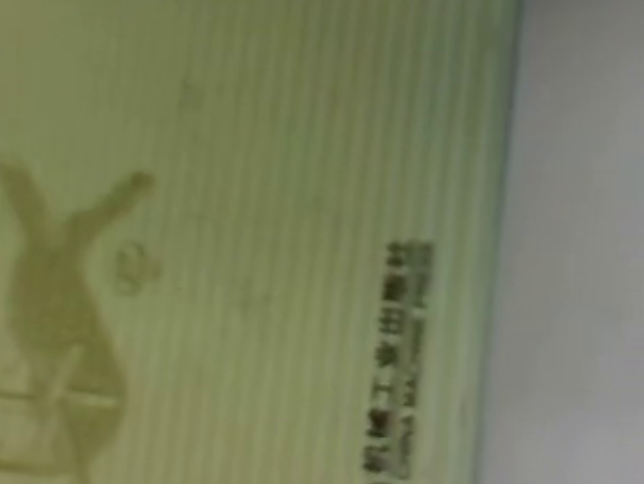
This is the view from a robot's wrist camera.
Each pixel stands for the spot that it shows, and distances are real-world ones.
Straight-line distance, the spot at pixel [438, 28] to the spot at pixel [294, 108]? Tell me briefly. Looks like 2.7 cm.
Looking at this photo, is the spot at pixel [531, 261] or the spot at pixel [438, 28] farther from where the picture was taken? Answer in a sentence. It's the spot at pixel [531, 261].
How much is the distance from the spot at pixel [9, 337] to the spot at pixel [531, 261]? Tell me briefly. Approximately 12.2 cm.
What depth would a depth sensor at the camera report for the spot at pixel [9, 337]? Answer in a sentence. It's about 21.5 cm away.
